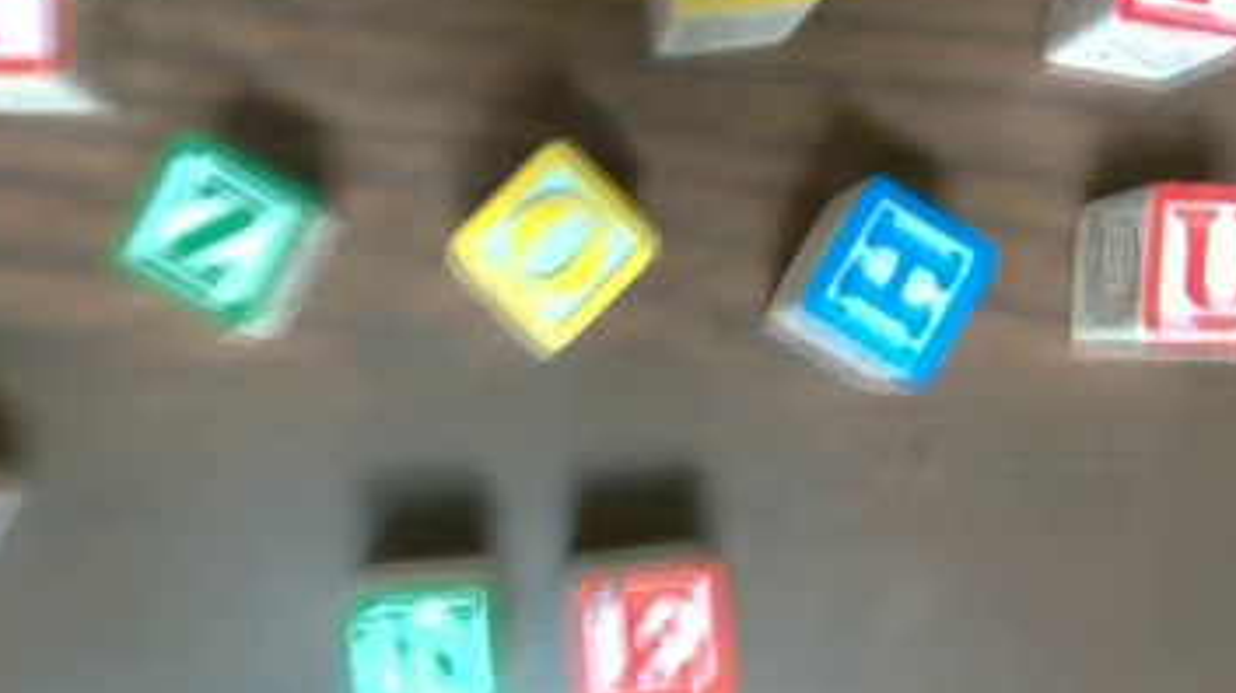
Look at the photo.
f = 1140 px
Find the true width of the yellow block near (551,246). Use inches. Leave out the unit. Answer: 1.3
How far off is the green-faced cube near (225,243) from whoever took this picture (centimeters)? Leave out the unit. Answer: 21.9
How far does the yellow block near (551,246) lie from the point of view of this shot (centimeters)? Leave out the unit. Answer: 22.2
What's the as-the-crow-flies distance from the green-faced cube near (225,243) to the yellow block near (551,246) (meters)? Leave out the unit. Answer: 0.063
